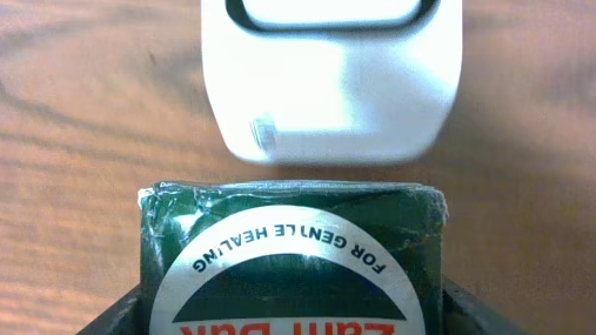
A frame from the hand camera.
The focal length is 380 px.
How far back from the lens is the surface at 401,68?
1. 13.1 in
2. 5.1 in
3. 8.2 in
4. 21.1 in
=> 2. 5.1 in
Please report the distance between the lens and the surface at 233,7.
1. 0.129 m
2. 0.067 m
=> 1. 0.129 m
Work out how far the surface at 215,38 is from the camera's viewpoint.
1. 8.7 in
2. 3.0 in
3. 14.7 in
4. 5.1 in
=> 4. 5.1 in
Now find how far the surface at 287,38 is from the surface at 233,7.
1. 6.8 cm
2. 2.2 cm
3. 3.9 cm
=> 2. 2.2 cm
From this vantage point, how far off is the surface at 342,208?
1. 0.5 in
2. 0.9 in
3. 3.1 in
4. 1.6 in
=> 3. 3.1 in
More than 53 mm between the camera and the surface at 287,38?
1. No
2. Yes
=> 2. Yes
